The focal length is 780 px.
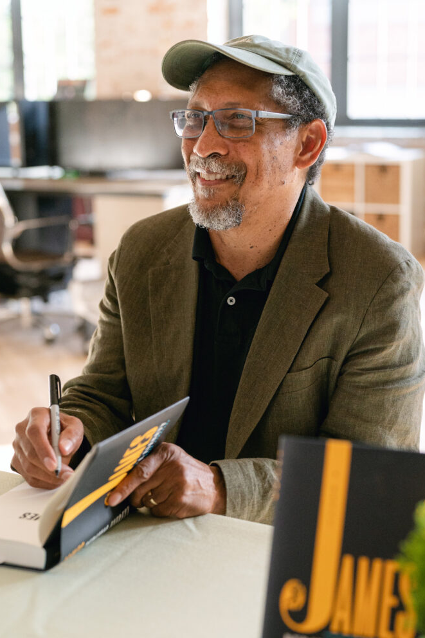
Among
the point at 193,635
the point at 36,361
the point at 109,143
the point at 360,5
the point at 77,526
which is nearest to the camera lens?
the point at 193,635

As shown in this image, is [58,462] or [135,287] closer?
[58,462]

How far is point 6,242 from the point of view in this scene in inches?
184

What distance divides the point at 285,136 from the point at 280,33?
620 cm

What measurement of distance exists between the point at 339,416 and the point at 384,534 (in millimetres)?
658

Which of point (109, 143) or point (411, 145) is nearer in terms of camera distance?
point (109, 143)

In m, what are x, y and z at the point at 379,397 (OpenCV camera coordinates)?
(0.27, 0.13, 1.27)

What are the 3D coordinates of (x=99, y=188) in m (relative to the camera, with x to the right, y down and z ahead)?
(-0.69, -0.80, 4.76)

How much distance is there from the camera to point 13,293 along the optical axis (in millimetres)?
5258

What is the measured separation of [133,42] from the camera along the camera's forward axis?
6.80 meters

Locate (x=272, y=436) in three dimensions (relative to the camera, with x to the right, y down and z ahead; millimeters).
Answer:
(106, 205, 1357)

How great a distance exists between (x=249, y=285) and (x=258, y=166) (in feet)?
0.70

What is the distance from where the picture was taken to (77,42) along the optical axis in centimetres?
786

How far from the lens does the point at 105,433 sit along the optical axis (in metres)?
1.38

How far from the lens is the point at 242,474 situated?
121cm

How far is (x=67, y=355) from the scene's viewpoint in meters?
4.54

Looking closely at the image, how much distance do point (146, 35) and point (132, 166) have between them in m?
1.80

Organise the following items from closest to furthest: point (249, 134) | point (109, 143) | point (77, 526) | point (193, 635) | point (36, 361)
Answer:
point (193, 635), point (77, 526), point (249, 134), point (36, 361), point (109, 143)

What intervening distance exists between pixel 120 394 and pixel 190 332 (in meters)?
0.19

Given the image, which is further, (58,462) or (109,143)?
(109,143)

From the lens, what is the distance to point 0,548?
0.96 meters

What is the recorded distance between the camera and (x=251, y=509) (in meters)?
1.22

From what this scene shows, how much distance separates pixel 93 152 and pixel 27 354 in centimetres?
180
